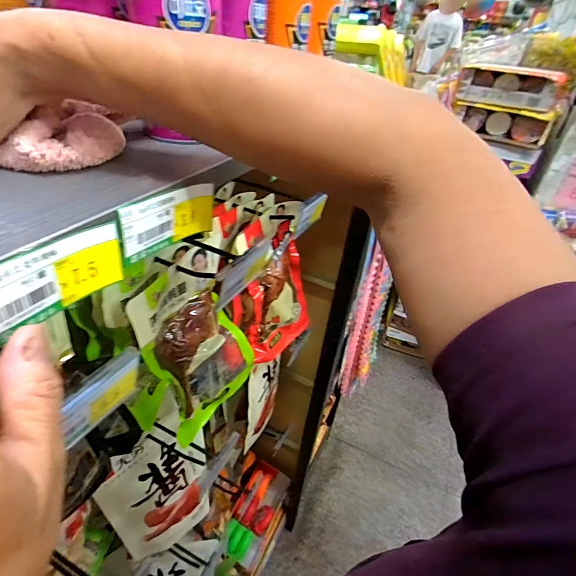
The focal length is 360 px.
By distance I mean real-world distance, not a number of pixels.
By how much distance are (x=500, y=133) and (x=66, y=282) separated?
1537 mm

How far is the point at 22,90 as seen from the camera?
0.644ft

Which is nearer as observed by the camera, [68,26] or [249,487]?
[68,26]

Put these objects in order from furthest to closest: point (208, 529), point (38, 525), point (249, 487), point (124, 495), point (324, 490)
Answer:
point (324, 490), point (249, 487), point (208, 529), point (124, 495), point (38, 525)

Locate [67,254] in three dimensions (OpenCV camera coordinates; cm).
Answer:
(-10.8, -1.7, 17.8)

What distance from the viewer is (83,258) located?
0.189 metres

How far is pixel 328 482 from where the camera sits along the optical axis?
4.369 ft

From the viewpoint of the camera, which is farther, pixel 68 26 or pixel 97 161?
pixel 97 161

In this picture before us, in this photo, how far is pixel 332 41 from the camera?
414 millimetres

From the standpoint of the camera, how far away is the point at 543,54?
1491 mm

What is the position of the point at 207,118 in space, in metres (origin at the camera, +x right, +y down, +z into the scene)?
(-0.042, -0.090, 0.191)

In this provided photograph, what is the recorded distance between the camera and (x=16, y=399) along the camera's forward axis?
14.2cm

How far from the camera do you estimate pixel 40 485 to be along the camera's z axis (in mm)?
138

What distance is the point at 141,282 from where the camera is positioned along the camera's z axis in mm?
364

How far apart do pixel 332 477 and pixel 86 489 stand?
1135mm

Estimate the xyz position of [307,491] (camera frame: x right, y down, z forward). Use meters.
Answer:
(0.071, 0.729, 1.298)

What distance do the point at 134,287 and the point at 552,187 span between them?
1.566 m

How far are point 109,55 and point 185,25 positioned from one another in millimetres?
90

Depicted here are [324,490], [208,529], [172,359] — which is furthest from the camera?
[324,490]

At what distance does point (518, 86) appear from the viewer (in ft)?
3.961

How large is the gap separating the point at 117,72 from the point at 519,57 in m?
2.054

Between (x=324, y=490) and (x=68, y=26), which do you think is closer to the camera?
(x=68, y=26)
